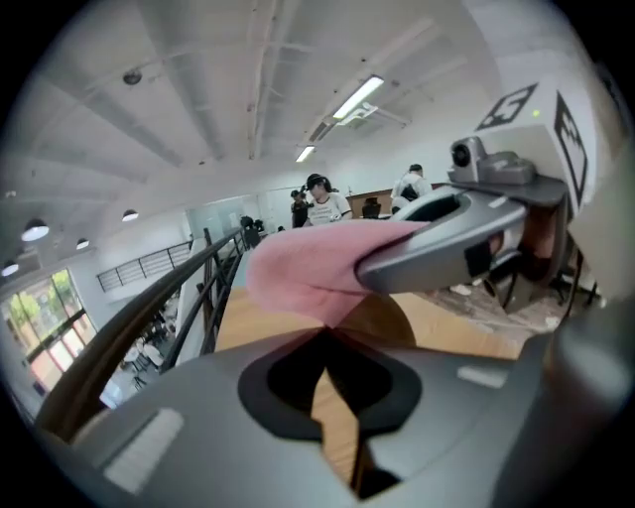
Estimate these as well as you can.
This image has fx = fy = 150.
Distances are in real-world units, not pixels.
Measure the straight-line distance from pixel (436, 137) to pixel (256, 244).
~3.98 m
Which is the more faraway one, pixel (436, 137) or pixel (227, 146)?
I'd go with pixel (227, 146).
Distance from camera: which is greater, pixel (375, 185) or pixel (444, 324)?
Pixel (375, 185) is farther.
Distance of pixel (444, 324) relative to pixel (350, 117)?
Roughly 3.44 m.
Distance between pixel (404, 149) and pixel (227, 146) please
Around 5.01 m.
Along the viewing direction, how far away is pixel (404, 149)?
It's roughly 2.83 m from the lens.
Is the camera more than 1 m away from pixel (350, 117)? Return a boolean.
True
